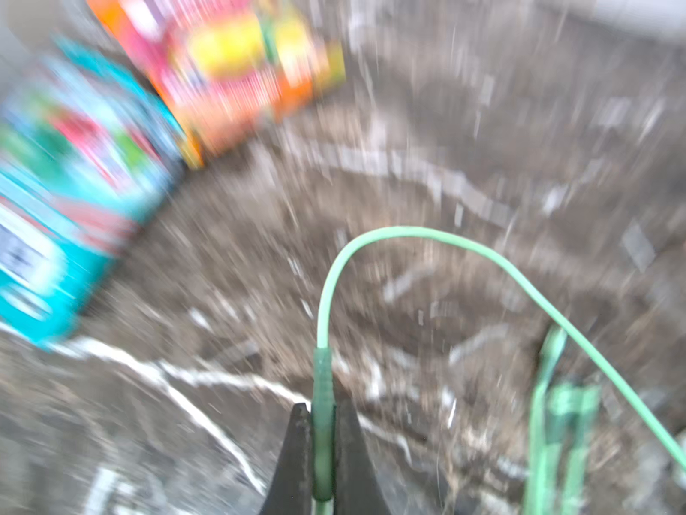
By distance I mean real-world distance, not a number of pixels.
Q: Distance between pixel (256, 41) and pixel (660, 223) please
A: 12.1 inches
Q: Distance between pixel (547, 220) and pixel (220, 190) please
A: 9.2 inches
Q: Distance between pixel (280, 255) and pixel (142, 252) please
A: 3.8 inches
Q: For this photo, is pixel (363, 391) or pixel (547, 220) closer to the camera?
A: Pixel (363, 391)
